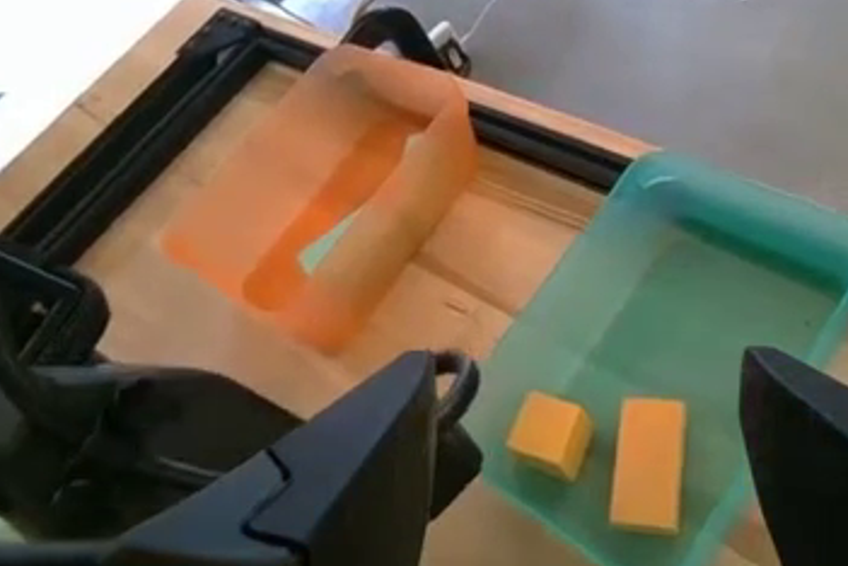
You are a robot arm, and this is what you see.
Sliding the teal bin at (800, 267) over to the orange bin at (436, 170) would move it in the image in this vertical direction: up.
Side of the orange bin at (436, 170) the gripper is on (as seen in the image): right
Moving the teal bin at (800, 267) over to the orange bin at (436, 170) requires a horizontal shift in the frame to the left.
